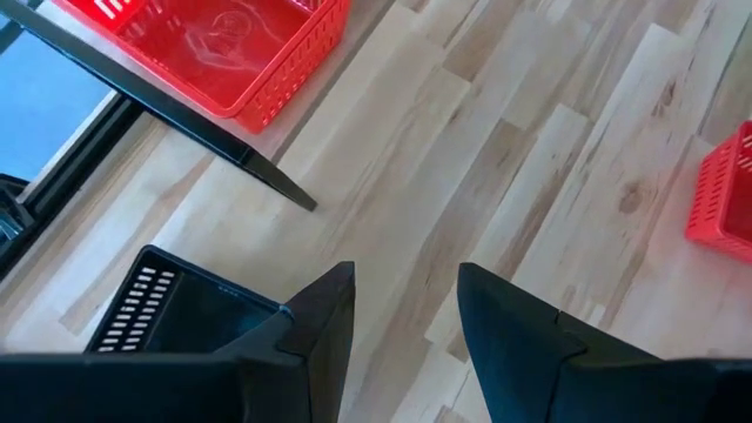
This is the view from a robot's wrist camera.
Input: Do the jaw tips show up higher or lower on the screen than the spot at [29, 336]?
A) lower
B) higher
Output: B
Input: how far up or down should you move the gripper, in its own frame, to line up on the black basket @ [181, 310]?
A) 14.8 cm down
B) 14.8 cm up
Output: A
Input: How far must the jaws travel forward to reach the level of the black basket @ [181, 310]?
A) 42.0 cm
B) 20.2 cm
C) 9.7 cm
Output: B
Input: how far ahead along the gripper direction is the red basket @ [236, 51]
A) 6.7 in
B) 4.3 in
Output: A
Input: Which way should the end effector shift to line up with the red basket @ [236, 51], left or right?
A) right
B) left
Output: B
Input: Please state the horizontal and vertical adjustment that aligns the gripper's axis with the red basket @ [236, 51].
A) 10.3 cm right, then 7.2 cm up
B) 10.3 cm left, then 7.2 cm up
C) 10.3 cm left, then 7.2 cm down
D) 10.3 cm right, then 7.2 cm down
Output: B
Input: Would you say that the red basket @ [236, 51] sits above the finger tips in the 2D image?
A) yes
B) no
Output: A
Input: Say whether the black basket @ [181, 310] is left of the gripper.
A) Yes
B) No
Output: A
